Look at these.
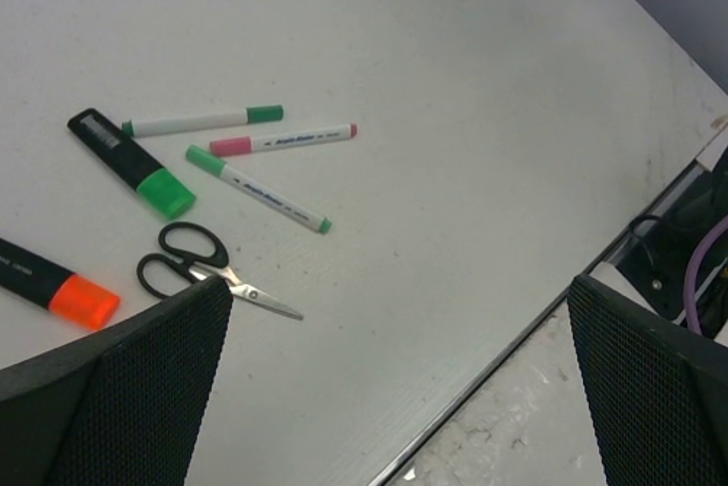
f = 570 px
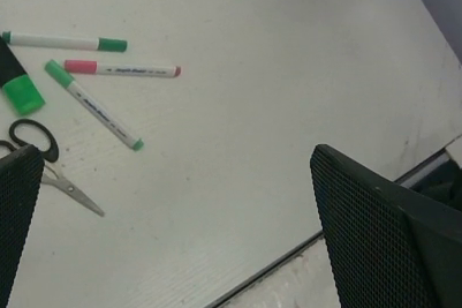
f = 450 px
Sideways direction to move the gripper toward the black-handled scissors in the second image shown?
Left
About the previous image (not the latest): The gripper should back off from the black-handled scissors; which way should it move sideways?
Right
